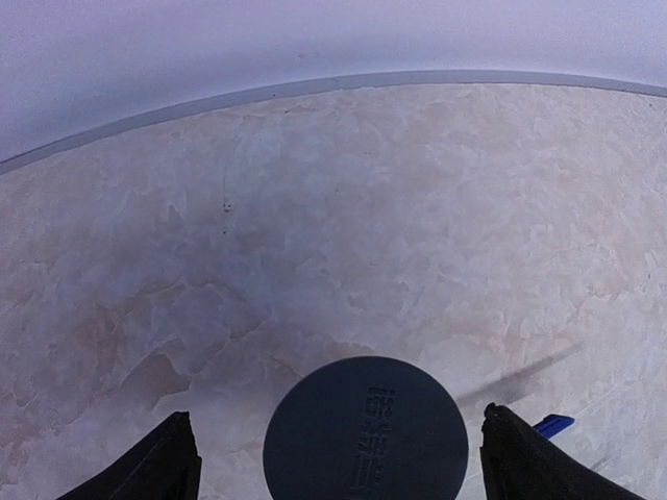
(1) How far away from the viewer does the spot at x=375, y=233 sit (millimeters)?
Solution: Maybe 225 mm.
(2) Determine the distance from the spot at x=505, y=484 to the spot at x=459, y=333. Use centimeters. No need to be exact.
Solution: About 13 cm, straight-line.
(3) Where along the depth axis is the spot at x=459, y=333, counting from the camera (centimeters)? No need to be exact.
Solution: It's 20 cm away.
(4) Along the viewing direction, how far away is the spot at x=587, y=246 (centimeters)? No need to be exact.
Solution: Close to 23 cm.
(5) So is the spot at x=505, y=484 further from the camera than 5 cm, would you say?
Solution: Yep.
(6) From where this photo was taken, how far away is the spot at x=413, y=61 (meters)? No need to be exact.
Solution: The camera is 0.31 m from the spot at x=413, y=61.
